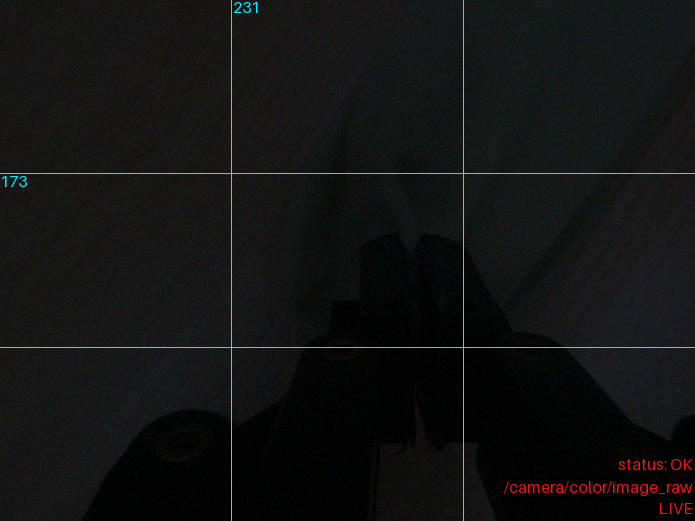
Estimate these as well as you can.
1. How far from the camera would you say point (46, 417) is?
136 mm.
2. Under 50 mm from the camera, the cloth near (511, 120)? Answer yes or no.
No.
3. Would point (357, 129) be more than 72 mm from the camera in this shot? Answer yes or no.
Yes.
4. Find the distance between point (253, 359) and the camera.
133 mm.
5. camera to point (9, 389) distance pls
140 mm.
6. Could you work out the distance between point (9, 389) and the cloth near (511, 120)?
162 mm.
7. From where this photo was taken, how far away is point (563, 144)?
122 mm.
